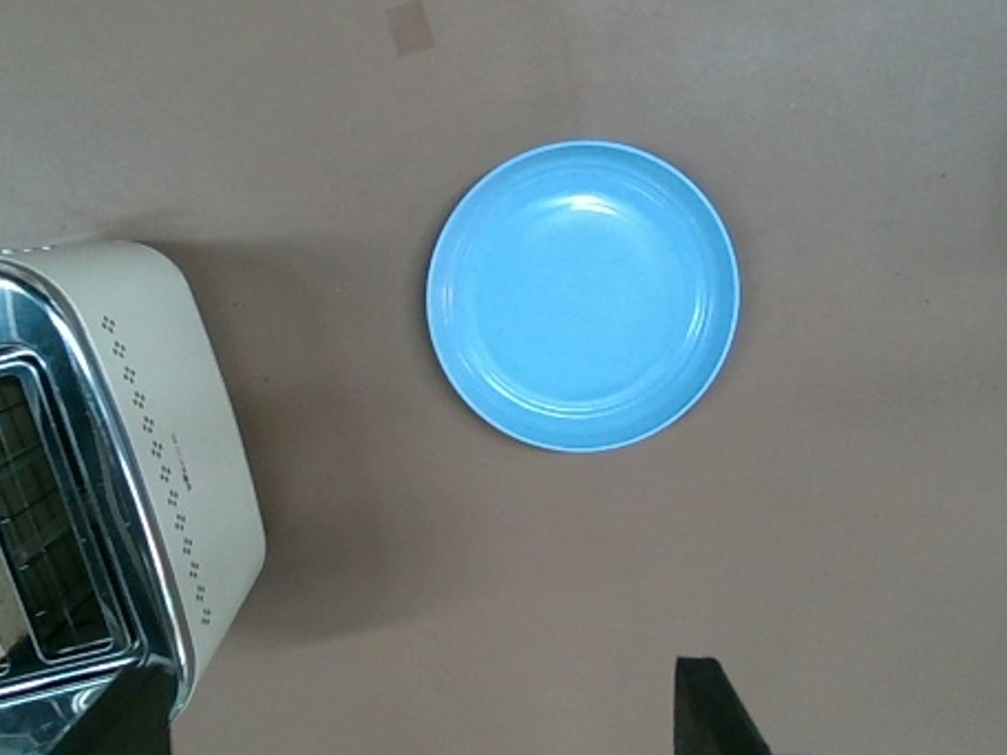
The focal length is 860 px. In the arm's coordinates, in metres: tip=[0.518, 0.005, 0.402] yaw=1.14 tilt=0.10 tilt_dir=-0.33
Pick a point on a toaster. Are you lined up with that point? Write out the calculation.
Toaster: at (49, 374)
Going straight down, the gripper lands at: (459, 335)
Error right in the picture ≈ -0.183 m
Error up in the picture ≈ 0.015 m (as if seen from straight overhead; perspective puts the point's pixel below the landing spot)
Picture right, in the arm's axes = (cos(yaw), sin(yaw)) = (cos(1.14), sin(1.14)) = (0.418, 0.909)
Picture up, in the arm's axes = (-sin(yaw), cos(yaw)) = (-0.909, 0.418)
Move = error right · picture right + error up · picture up = -0.183 · (0.418, 0.909) + 0.015 · (-0.909, 0.418) = (-0.090, -0.160) m
New position = tip + move = (0.518, 0.005) + (-0.090, -0.160) = (0.428, -0.155) m
Distance to move = √((-0.090)² + (-0.160)²) = 0.184 m
Lined up (within 0.02 m)? 0.184 ≥ 0.02, so no
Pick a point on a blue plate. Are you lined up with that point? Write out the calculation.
Blue plate: at (586, 279)
Going straight down, the gripper lands at: (459, 335)
Error right in the picture ≈ 0.083 m
Error up in the picture ≈ 0.034 m
Picture right, in the arm's axes = (cos(yaw), sin(yaw)) = (cos(1.14), sin(1.14)) = (0.418, 0.909)
Picture up, in the arm's axes = (-sin(yaw), cos(yaw)) = (-0.909, 0.418)
Move = error right · picture right + error up · picture up = 0.083 · (0.418, 0.909) + 0.034 · (-0.909, 0.418) = (0.004, 0.090) m
New position = tip + move = (0.518, 0.005) + (0.004, 0.090) = (0.522, 0.095) m
Distance to move = √(0.004² + 0.090²) = 0.090 m
Lined up (within 0.02 m)? 0.090 ≥ 0.02, so no
